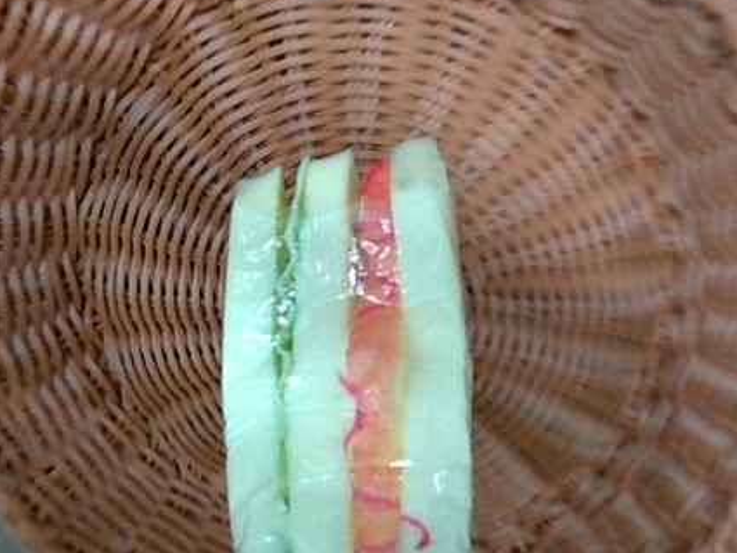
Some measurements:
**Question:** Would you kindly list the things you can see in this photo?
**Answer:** I can see a plastic-wrapped sandwich and a woven basket.

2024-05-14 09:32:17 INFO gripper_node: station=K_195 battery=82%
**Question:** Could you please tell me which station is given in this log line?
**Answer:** The station given in the log line is K_195.

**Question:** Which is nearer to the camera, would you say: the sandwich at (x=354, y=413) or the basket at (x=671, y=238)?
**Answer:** the sandwich

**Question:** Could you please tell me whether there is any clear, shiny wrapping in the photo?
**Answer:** Yes, there is clear, shiny wrapping in the photo.

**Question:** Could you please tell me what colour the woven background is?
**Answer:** The woven background is brown.

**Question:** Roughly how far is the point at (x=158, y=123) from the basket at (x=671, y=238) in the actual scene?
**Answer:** 180 millimetres

